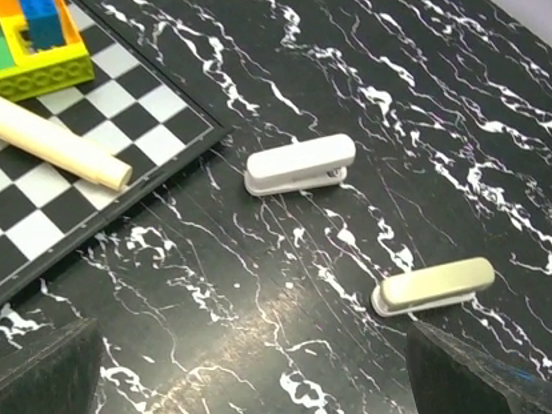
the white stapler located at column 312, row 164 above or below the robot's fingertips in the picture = Above.
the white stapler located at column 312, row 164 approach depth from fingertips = 31cm.
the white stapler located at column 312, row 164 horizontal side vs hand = Right.
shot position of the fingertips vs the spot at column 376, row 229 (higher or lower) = Lower.
